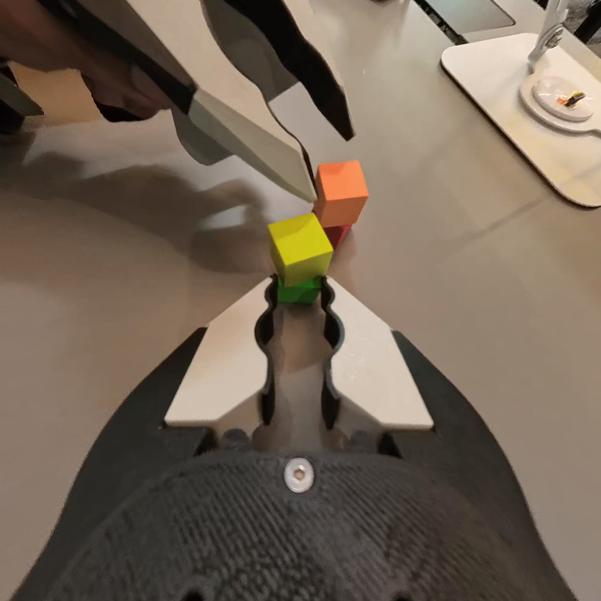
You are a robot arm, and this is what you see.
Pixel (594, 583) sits 0.130 meters from the camera.
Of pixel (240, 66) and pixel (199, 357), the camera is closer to pixel (199, 357).
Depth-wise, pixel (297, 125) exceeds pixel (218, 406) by 0.157 meters.
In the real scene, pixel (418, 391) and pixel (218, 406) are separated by 0.055 meters, point to point.
